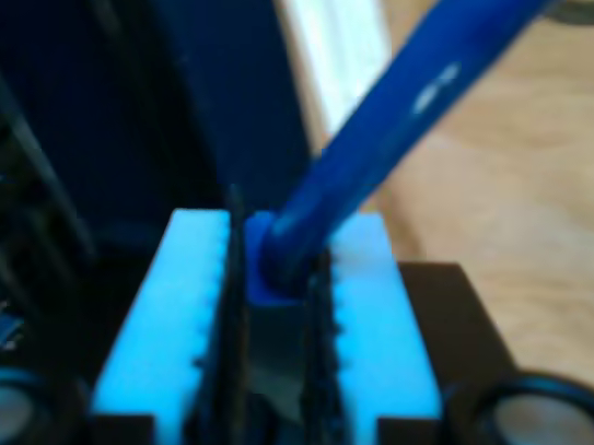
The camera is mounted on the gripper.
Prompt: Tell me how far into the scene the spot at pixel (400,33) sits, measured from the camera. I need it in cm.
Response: approx. 31.1 cm

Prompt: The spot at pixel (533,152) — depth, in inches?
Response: approx. 12.8 in

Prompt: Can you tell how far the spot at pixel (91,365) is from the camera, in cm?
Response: approx. 7.1 cm

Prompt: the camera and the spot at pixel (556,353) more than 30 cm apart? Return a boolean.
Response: true

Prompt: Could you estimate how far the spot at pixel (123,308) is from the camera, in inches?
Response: approx. 3.2 in

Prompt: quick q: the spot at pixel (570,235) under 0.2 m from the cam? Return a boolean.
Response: false

